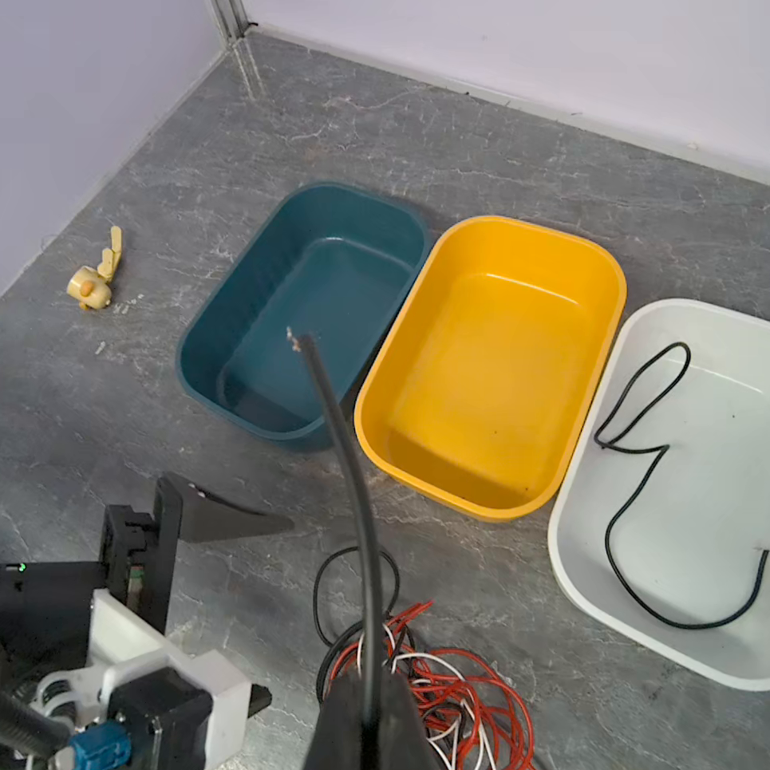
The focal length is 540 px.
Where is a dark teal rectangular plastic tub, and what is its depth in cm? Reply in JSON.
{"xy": [326, 270], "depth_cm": 56.7}
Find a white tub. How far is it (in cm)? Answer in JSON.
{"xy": [763, 416], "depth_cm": 43.5}
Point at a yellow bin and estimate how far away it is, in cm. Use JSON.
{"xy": [486, 369], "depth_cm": 49.0}
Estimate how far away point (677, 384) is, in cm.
43.9
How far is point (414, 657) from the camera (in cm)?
40.0
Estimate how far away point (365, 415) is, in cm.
43.2
